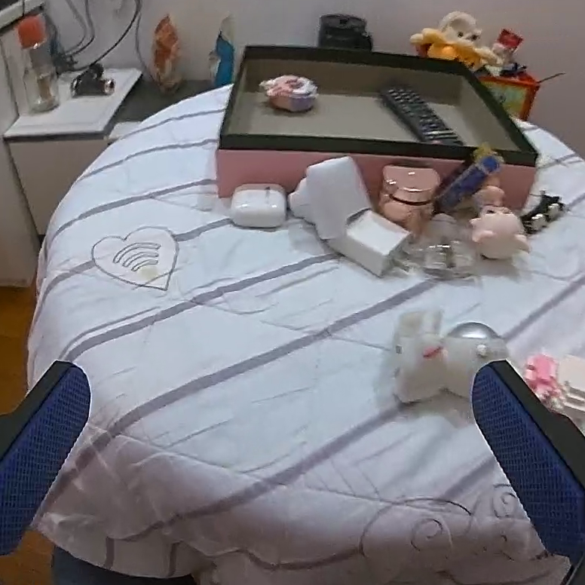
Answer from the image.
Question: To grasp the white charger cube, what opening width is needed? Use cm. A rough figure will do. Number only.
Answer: 4

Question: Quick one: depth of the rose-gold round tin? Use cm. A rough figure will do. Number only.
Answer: 33

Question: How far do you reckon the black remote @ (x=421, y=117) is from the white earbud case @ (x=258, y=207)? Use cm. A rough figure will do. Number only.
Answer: 24

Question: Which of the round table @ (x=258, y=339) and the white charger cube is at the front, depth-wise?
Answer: round table

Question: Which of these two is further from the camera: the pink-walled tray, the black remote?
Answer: black remote

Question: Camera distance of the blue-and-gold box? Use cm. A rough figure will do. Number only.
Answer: 35

